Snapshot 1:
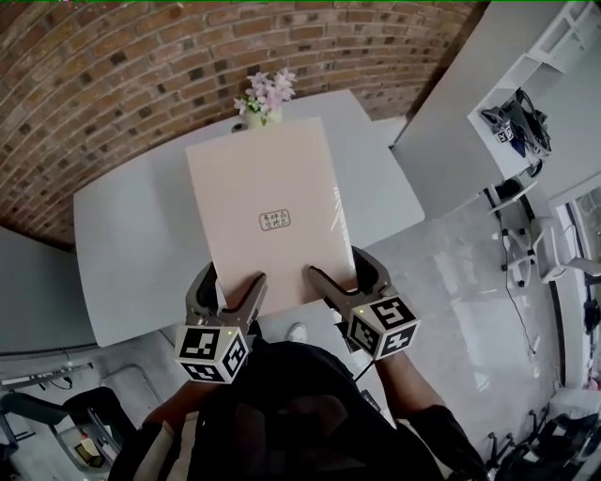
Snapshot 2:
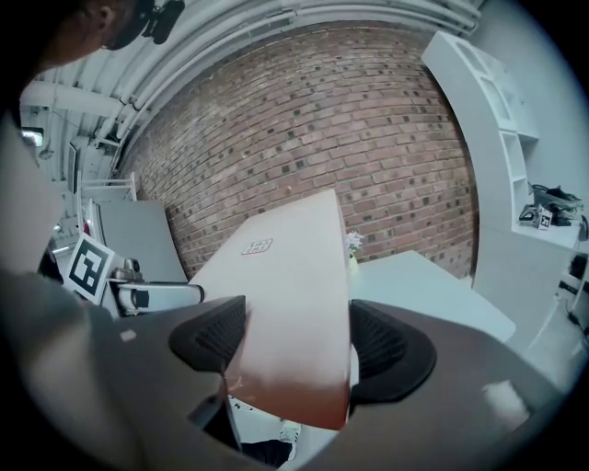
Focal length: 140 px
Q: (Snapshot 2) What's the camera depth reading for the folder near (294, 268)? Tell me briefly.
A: About 108 mm from the camera.
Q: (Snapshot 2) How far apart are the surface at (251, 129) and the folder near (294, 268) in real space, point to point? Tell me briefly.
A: Roughly 866 mm.
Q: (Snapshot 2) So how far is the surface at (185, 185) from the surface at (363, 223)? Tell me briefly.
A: roughly 1177 mm
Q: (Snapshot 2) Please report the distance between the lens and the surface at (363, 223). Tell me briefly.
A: 660 mm from the camera.
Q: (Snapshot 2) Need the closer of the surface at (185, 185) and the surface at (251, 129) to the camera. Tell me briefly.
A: The surface at (251, 129) is closer to the camera.
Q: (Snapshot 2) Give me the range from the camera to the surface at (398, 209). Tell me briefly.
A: Somewhere near 613 mm.
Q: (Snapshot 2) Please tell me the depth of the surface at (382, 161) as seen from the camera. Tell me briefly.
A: Roughly 582 mm.
